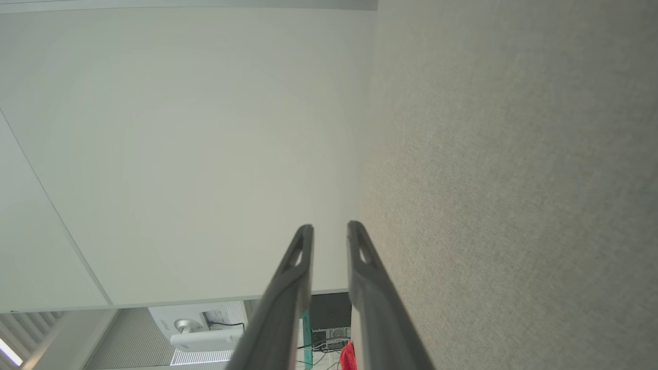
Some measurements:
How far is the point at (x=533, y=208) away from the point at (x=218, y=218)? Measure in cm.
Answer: Looks like 86.3 cm.
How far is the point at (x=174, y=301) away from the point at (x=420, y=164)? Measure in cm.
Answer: Looks like 107.5 cm.
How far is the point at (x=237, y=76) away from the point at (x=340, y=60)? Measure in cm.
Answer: Looks like 26.4 cm.
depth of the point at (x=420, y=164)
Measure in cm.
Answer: Around 24.1 cm.
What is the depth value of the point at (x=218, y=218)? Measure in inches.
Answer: Roughly 33.8 in from the viewpoint.
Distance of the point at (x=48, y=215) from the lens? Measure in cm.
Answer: Roughly 77.9 cm from the viewpoint.
